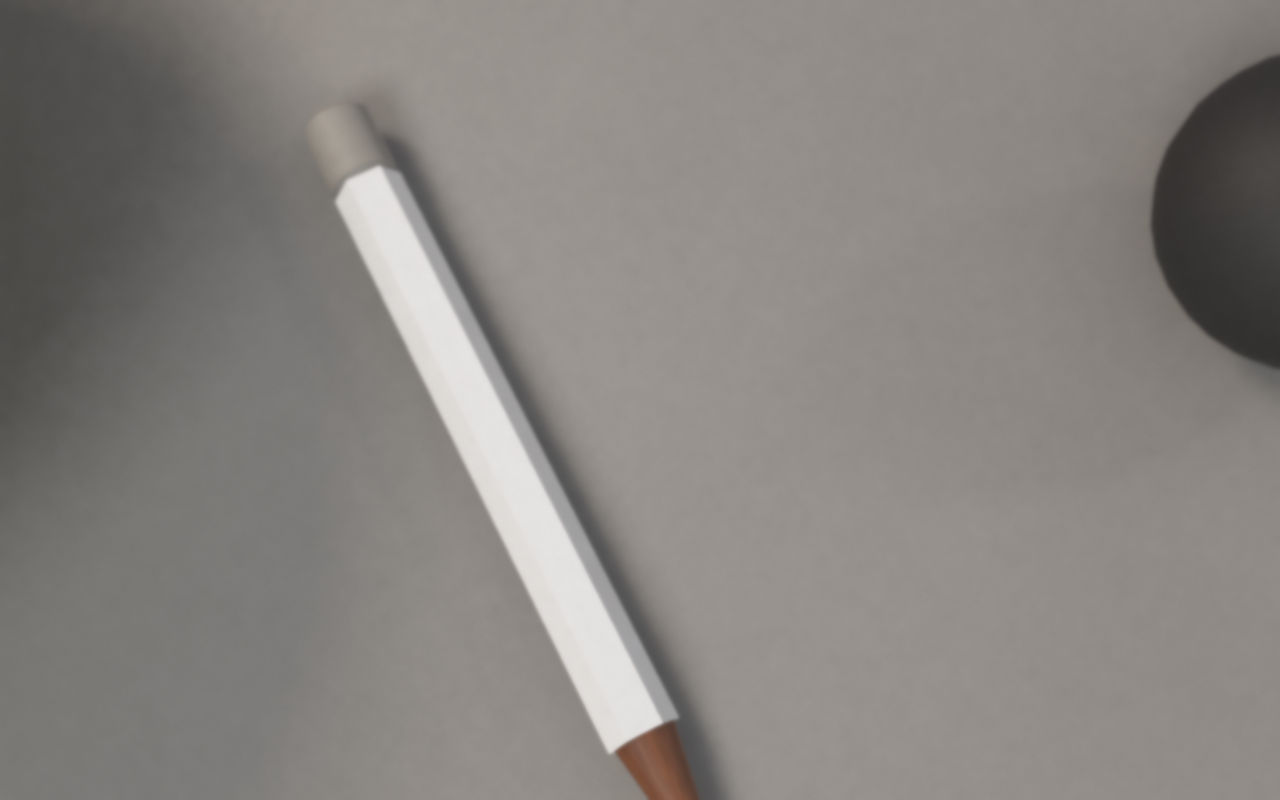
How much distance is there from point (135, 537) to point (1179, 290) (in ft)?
0.471

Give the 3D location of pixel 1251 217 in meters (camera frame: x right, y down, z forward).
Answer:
(0.075, -0.022, 0.196)

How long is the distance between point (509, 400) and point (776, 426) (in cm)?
3.7

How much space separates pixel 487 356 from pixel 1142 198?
0.099 m

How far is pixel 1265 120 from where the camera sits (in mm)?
197

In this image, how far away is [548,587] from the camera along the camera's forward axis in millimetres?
208

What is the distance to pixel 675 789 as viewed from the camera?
0.201 metres

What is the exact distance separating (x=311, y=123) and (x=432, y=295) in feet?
0.106

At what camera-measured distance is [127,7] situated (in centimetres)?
24.4

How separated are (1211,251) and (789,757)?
8.4 centimetres

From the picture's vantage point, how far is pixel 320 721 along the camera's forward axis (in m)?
0.211

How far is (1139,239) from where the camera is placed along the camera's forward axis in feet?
0.766

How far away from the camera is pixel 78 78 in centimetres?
24.0

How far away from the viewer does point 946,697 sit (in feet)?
0.698

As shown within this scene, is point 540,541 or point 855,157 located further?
point 855,157

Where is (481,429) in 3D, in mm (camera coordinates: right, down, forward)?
(-21, 4, 214)

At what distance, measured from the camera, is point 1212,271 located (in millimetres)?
203

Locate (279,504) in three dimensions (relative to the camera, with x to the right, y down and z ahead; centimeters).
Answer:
(-4.9, 1.4, 22.0)

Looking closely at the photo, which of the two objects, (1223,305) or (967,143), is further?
(967,143)
